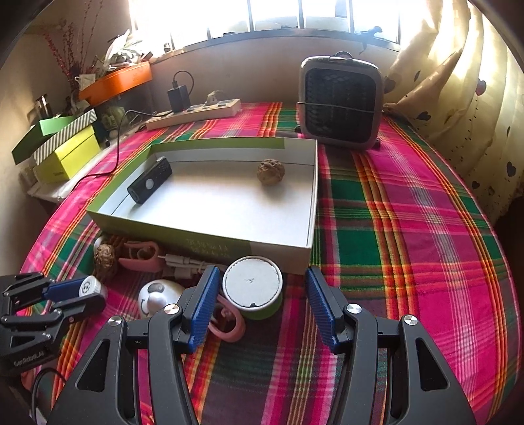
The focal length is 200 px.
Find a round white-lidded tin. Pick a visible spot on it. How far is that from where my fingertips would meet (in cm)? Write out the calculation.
Where the fingertips would meet: pixel (261, 274), depth ≈ 12.9 cm
Round white-lidded tin: pixel (252, 286), depth ≈ 10.6 cm
Forward = object depth − fingertip depth = 10.6 − 12.9 = -2.3 cm
Right of the fingertips ≈ -0.5 cm
Down from the fingertips ≈ 0.0 cm
Straight-line distance = √(forward² + right² + down²) = √((-2.3)² + (-0.5)² + 0.0²) = 2.4 cm
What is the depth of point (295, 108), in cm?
42.1
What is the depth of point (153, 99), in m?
0.562
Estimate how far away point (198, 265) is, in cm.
14.4
